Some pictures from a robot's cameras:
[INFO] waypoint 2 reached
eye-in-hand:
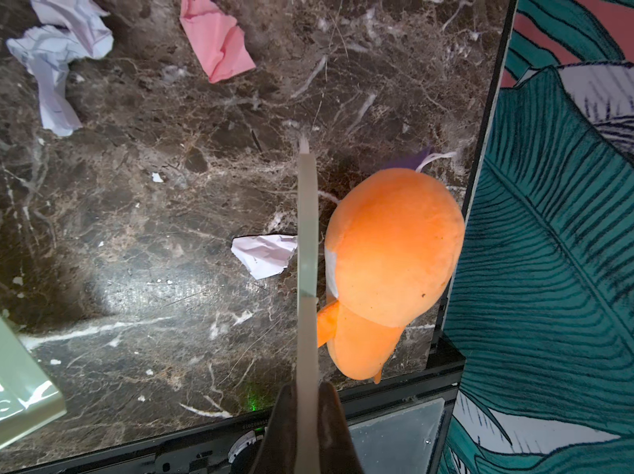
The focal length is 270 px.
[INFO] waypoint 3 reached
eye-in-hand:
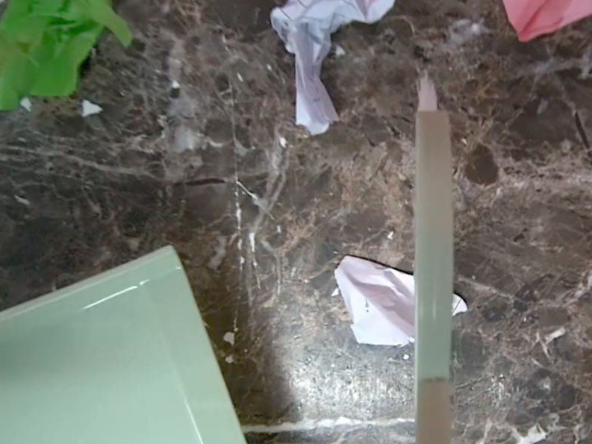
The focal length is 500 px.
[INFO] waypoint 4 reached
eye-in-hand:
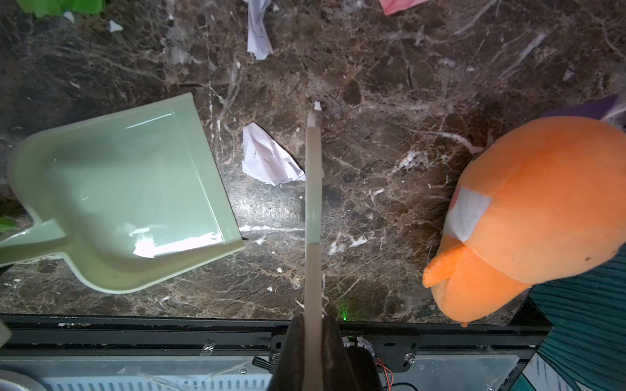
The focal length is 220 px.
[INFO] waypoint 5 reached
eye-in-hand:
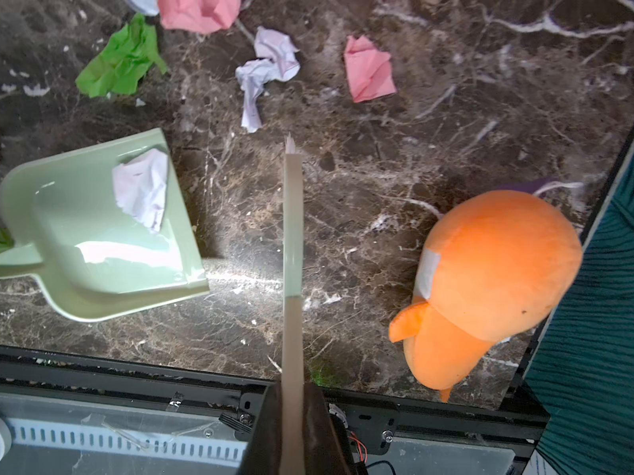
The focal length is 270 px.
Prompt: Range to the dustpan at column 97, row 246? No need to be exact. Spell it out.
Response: eight inches

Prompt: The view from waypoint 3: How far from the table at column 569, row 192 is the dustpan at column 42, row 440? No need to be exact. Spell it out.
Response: ten inches

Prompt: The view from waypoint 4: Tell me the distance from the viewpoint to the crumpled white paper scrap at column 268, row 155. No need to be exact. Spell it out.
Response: eight inches

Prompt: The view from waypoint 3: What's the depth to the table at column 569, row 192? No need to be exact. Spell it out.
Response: nine inches

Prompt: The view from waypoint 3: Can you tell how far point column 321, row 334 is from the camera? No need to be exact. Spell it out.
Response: ten inches

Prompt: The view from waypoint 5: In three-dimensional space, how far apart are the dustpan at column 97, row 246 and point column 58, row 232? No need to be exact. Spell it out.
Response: one inch

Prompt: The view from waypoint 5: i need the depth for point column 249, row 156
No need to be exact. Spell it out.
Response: ten inches

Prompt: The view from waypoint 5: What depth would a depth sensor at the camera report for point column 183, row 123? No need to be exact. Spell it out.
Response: nine inches

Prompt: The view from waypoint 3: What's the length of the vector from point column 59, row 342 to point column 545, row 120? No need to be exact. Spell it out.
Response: nine inches

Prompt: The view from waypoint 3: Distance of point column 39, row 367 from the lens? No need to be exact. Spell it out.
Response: nine inches

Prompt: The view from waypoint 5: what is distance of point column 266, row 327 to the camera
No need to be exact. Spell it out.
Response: twelve inches

